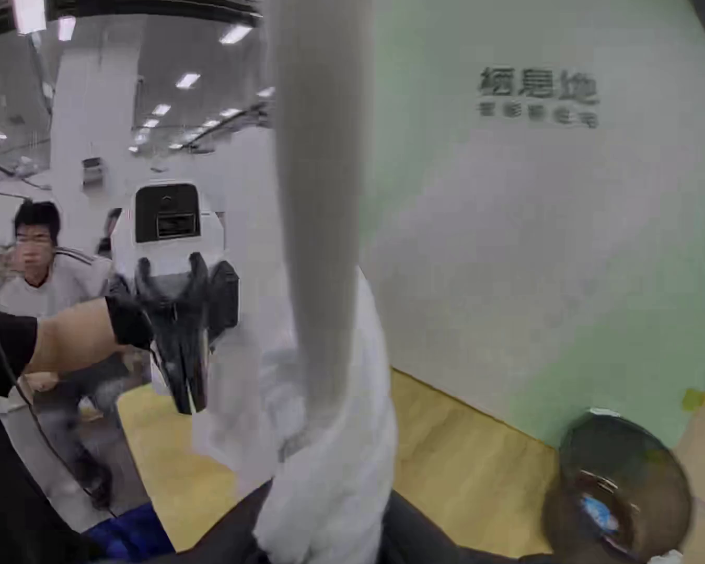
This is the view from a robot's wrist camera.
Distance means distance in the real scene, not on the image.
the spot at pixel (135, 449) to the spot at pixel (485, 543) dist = 73 centimeters
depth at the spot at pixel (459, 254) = 73 centimeters
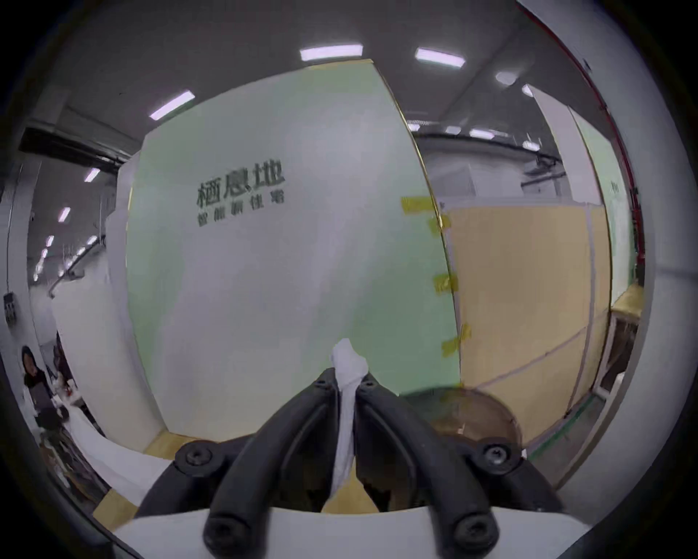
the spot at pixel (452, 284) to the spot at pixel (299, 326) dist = 45 centimeters
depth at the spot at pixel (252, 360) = 53 centimeters
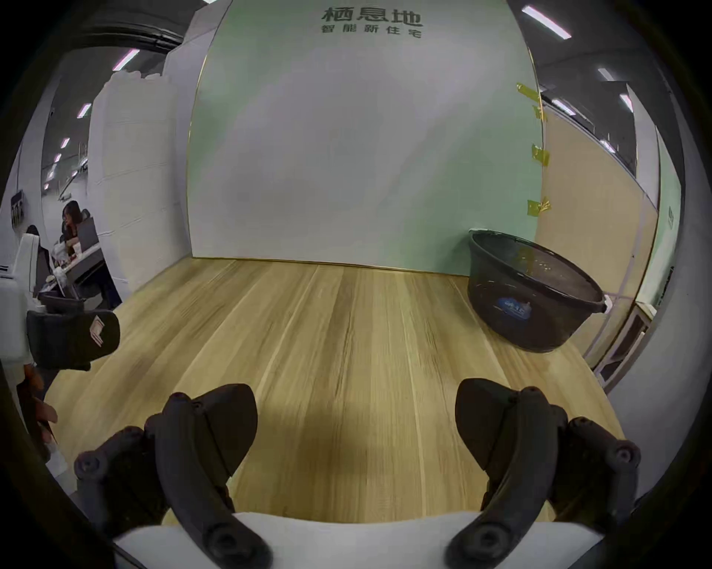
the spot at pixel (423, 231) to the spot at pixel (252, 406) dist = 56 centimeters
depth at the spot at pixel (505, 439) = 5 centimeters
